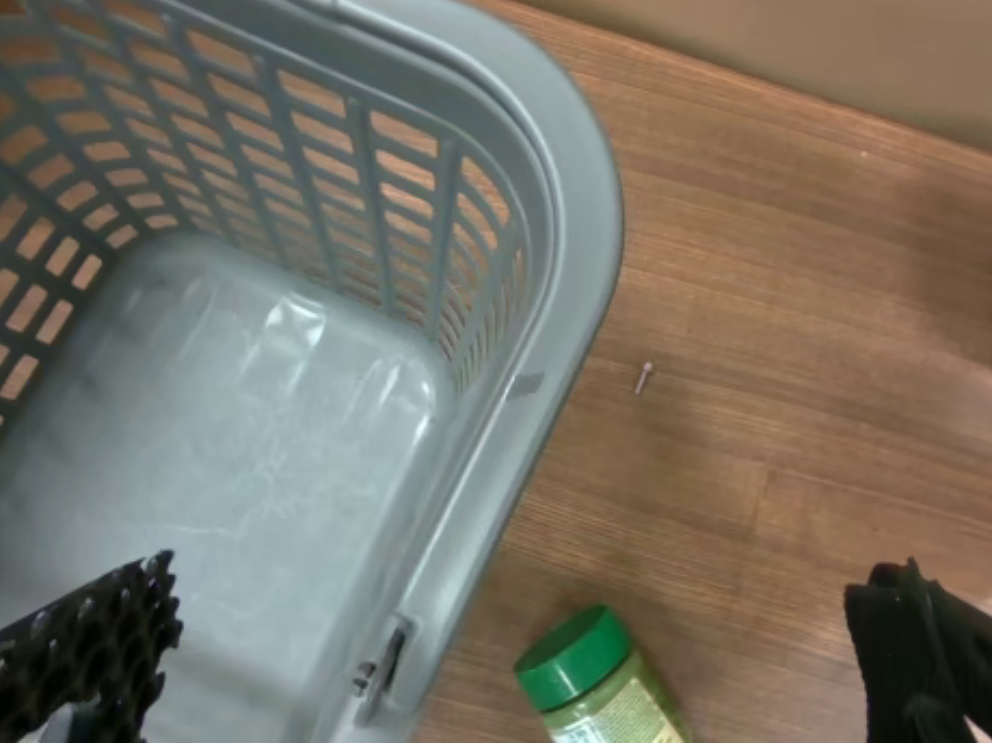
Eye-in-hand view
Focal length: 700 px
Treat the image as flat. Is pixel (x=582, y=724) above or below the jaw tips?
Below
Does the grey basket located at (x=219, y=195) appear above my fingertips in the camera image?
Yes
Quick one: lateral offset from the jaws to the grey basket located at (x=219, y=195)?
Left: 154 millimeters
